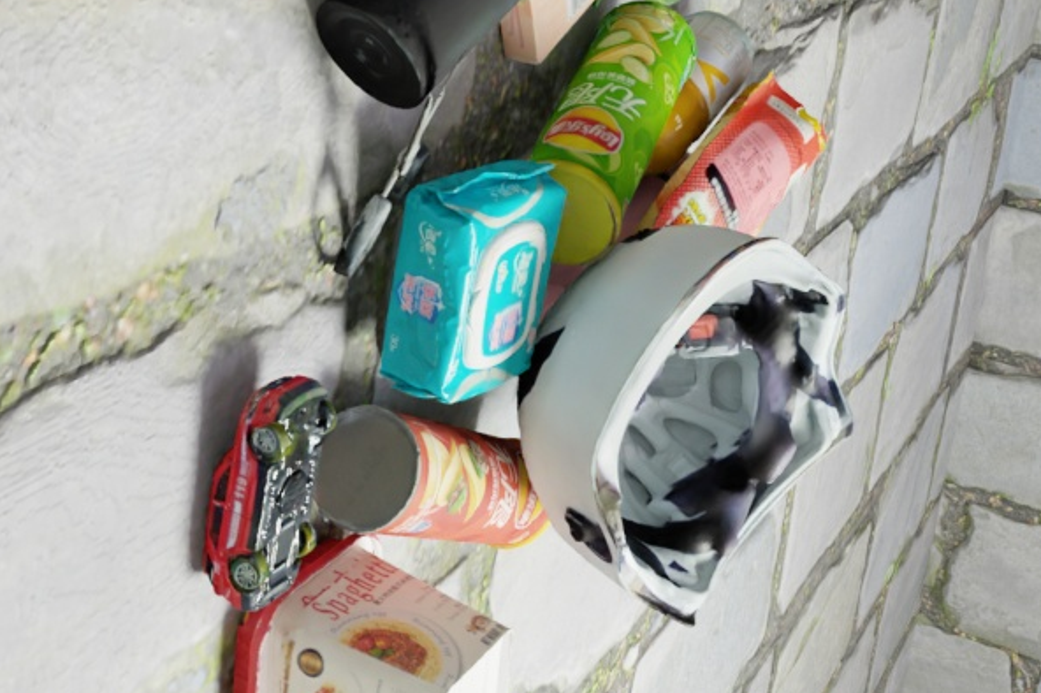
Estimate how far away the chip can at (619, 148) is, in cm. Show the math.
Edges: (667, 6), (554, 263)
Physical span across the line of sight ≈ 17.8 cm
Span in pixels = √((667 − 554)² + (263 − 6)²) = 281 px
Focal length ≈ 1610 px
Distance = focal length × physical span / span in pixels = 1610 × 17.8 / 281 = 102.0 cm
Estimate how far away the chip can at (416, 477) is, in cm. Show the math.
Edges: (314, 491), (546, 516)
Physical span across the line of sight ≈ 14.0 cm
Span in pixels = √((546 − 314)² + (516 − 491)²) = 233 px
Distance = focal length × physical span / span in pixels = 1610 × 14.0 / 233 = 96.7 cm
